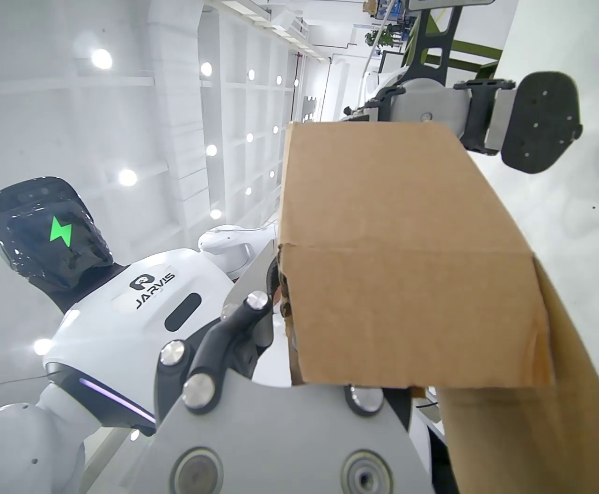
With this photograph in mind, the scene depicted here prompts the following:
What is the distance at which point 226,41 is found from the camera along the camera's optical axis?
3798mm

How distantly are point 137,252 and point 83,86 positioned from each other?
2541 millimetres

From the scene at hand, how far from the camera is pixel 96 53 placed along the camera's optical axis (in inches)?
106.65

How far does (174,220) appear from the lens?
170.95 inches

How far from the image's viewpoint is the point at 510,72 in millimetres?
357

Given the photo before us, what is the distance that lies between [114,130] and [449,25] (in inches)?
172.40

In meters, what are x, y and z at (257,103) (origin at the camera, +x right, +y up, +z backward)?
(-0.893, 2.929, -4.916)

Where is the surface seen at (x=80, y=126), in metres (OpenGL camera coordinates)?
(-2.947, 1.470, -2.801)

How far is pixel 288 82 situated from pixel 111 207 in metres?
4.931

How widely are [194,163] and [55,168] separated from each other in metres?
1.995

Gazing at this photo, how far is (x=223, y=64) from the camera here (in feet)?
12.775

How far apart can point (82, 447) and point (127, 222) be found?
13.783 ft

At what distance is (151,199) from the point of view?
12.686ft

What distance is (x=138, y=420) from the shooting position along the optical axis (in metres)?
0.278

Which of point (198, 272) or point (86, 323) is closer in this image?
point (86, 323)

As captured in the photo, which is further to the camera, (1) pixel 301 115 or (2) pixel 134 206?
(1) pixel 301 115

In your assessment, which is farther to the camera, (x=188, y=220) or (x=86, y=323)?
(x=188, y=220)

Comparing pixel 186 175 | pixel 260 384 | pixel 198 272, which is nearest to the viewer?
pixel 260 384

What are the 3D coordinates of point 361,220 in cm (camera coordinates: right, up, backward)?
(2.0, 0.4, -6.8)

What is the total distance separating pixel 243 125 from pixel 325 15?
7.948ft

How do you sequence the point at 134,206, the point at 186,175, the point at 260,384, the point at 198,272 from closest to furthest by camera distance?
1. the point at 260,384
2. the point at 198,272
3. the point at 134,206
4. the point at 186,175

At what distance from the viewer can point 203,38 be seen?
3692 mm

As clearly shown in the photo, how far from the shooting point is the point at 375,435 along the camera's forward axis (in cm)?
4.7
